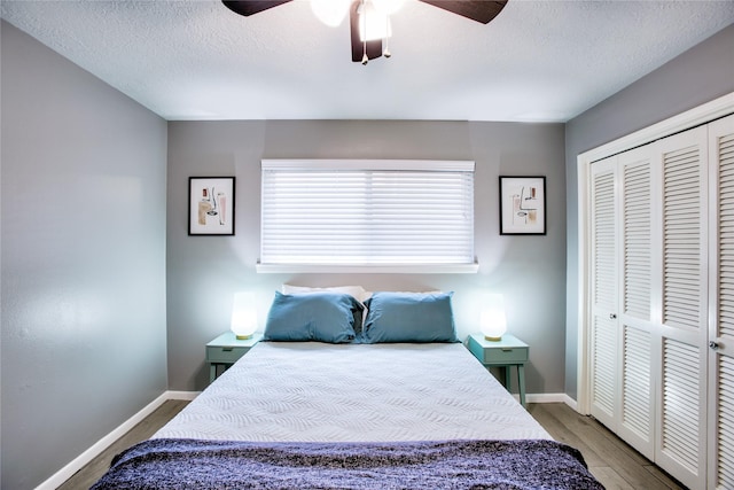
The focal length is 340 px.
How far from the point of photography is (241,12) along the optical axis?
132 centimetres

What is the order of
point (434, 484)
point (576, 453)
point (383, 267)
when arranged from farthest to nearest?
point (383, 267)
point (576, 453)
point (434, 484)

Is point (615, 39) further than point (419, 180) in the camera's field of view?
No

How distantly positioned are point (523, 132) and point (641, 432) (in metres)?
2.40

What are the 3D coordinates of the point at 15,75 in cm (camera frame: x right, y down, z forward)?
(-182, -88, 176)

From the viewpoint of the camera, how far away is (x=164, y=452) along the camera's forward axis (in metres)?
1.22

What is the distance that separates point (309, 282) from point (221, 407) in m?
1.49

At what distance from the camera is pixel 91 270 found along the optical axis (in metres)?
2.23

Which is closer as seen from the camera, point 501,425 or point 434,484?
point 434,484

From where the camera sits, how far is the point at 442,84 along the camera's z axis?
2336 millimetres

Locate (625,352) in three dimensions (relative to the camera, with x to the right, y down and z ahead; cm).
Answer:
(181, 76, 239)

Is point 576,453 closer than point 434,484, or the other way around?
point 434,484

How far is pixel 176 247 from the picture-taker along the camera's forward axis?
120 inches

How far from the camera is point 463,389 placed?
1.79m

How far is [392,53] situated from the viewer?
196cm

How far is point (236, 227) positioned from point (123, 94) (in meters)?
1.26

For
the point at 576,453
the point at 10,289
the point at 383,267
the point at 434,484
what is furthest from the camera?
the point at 383,267

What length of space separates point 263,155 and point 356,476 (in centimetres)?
264

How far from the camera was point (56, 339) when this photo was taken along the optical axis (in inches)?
78.0

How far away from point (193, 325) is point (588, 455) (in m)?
3.19

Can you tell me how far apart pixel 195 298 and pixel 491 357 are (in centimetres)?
255

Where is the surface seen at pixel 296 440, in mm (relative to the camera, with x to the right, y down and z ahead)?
(-283, 781, 1365)

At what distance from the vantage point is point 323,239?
305 cm
